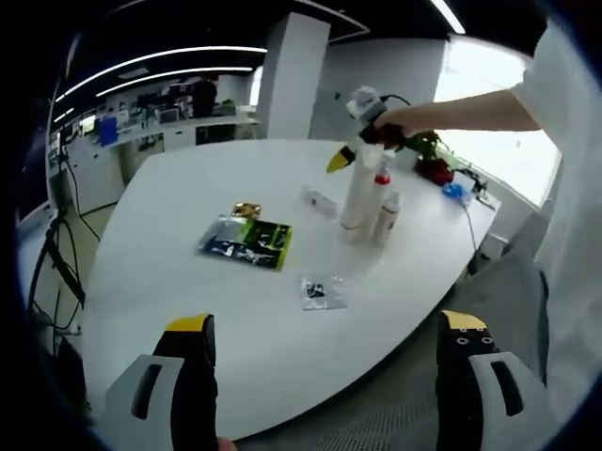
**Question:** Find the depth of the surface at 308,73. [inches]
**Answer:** 85.4

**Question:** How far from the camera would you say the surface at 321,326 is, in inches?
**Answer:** 9.0

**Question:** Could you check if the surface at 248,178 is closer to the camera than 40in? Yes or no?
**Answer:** Yes.

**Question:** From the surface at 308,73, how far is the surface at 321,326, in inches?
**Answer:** 120.4

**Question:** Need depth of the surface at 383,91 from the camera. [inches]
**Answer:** 86.7

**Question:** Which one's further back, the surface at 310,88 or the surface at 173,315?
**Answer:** surface at 310,88

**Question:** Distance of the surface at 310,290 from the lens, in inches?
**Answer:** 10.8

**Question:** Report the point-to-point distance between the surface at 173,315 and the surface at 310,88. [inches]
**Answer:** 121.7

